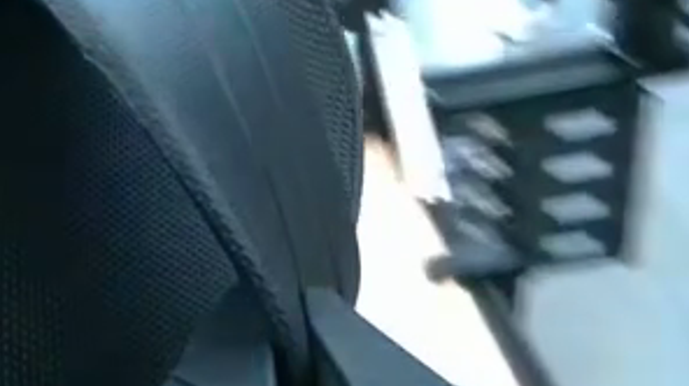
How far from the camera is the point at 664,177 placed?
7.009ft

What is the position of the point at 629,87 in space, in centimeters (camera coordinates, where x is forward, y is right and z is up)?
(70.4, 24.4, 9.3)

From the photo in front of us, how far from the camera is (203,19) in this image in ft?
0.346

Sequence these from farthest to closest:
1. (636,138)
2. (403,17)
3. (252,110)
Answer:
(636,138) → (403,17) → (252,110)

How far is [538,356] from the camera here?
44.8 centimetres

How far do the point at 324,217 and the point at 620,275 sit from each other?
1.796 metres

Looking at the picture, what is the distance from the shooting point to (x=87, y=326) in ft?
0.402

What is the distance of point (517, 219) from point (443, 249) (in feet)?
0.757

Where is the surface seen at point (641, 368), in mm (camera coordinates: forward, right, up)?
(1556, 558, -337)

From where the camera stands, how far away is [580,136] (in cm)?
71.6

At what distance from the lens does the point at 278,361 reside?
0.274ft

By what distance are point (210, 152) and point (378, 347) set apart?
3.0cm

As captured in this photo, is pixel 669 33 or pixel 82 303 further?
pixel 669 33

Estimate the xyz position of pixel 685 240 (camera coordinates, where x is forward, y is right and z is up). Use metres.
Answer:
(1.899, 0.778, -0.110)

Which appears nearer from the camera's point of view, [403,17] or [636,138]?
[403,17]

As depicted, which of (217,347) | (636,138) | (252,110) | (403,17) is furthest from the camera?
(636,138)

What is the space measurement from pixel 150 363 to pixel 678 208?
2.067m

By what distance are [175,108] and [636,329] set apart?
1701 mm

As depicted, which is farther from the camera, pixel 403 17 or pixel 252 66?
pixel 403 17

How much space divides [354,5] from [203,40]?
0.543m

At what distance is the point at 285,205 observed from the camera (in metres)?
0.108

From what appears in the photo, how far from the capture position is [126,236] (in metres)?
0.127

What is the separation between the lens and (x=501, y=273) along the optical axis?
509 mm
